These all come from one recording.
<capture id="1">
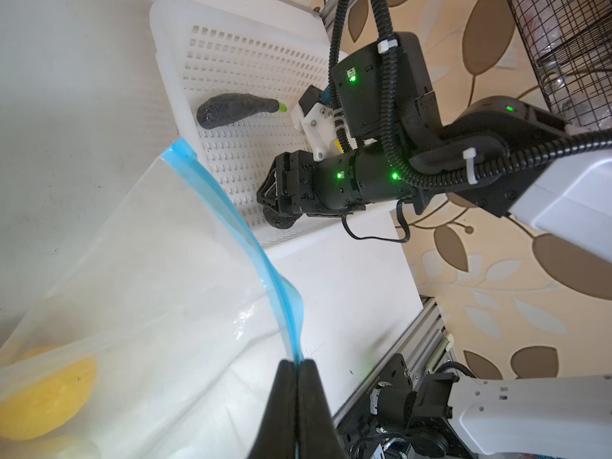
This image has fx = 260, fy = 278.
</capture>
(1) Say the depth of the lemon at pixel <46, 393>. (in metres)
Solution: ~0.169 meters
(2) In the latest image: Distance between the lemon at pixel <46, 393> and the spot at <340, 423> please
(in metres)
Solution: ~0.349 meters
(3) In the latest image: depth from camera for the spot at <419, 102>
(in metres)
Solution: ~0.194 meters
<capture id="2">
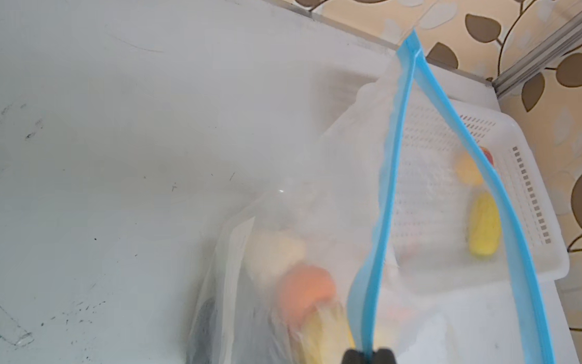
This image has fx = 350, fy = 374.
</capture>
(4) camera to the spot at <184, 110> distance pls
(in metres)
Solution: ~0.453 meters
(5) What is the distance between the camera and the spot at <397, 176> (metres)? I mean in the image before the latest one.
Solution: ~0.220 meters
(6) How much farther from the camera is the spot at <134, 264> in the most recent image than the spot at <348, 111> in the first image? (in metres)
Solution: 0.153 meters
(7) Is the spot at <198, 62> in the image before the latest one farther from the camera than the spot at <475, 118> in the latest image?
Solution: no
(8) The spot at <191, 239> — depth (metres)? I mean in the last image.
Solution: ~0.400 meters
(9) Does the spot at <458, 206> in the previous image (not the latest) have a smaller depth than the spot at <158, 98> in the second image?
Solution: no
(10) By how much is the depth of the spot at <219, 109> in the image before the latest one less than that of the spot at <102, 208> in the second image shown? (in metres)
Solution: 0.052 meters
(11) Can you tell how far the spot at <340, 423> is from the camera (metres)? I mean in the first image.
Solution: ~0.378 meters
